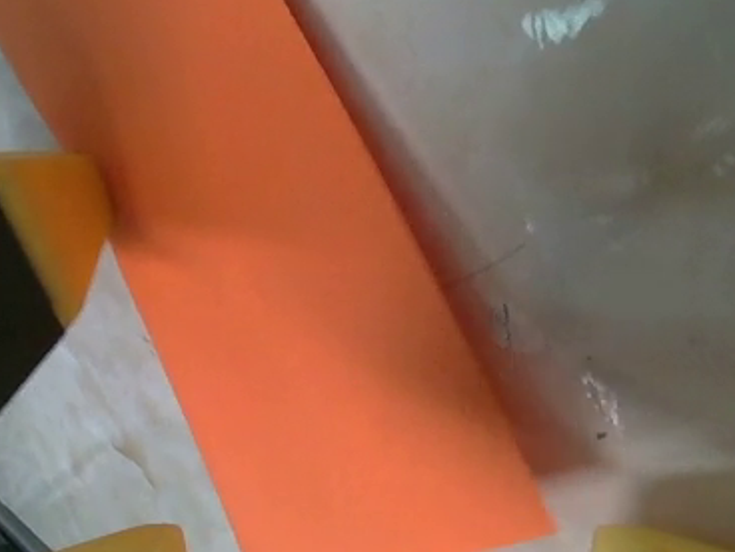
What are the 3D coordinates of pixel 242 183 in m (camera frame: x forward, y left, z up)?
(0.132, 0.021, 0.016)

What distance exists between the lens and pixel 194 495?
0.646 ft

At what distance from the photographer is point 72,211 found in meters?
0.15

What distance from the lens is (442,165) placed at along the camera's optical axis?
9.6 centimetres

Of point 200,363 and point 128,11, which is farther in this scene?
point 200,363

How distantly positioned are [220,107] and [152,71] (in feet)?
0.07

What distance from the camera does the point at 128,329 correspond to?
0.638 feet

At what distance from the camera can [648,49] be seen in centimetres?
7.2

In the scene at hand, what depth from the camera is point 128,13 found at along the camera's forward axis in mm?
143

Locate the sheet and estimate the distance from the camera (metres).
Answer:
[266,297], 0.137 metres

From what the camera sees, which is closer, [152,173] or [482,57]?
[482,57]

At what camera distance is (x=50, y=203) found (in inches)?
5.61

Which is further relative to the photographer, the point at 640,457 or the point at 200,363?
the point at 200,363

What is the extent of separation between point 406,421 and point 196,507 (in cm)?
10.1

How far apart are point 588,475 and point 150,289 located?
0.11 metres

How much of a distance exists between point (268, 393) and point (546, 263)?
73 mm

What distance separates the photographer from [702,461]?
0.08 metres

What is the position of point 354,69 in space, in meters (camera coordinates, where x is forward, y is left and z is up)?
(0.103, 0.002, 0.027)
